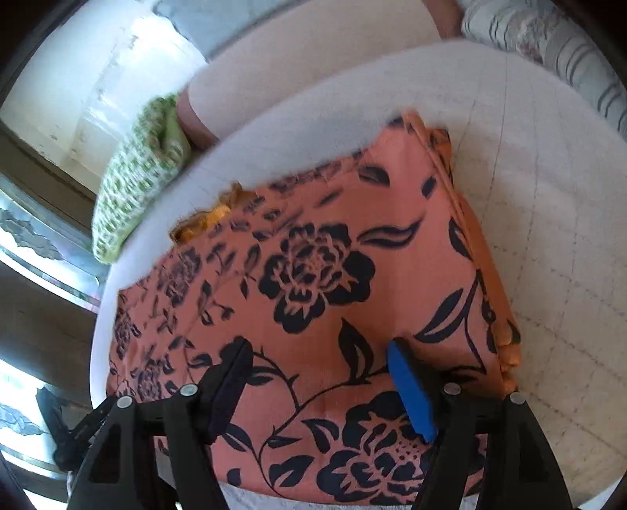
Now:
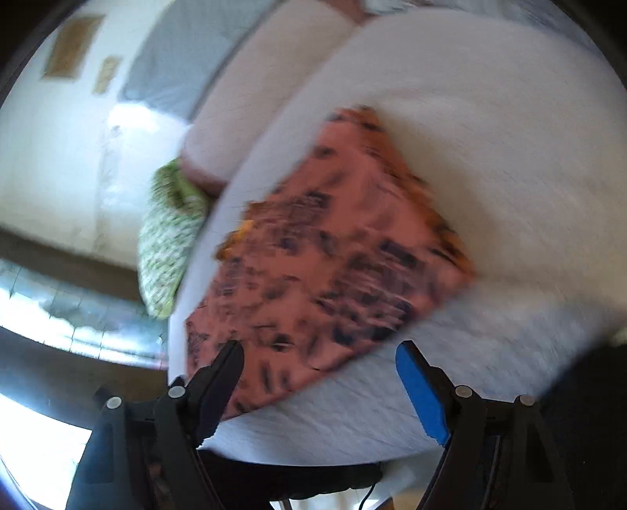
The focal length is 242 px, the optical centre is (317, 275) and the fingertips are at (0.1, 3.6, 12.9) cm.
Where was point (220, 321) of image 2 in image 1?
[154, 327]
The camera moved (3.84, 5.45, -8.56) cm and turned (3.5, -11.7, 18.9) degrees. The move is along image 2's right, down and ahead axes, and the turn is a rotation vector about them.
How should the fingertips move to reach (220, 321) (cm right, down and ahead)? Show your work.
Same point in image 1: (154, 327)
Lens distortion: too large to triangulate
Depth by eye ~ 32.8 cm
Right of the camera ~ -14.2 cm
Down from the camera ~ 6.7 cm
From the fingertips = (right, down, depth) - fingertips = (-14.2, 6.7, 32.8) - (0.1, 3.6, 12.9) = (-14.3, 3.1, 19.9) cm
Between the fingers? no
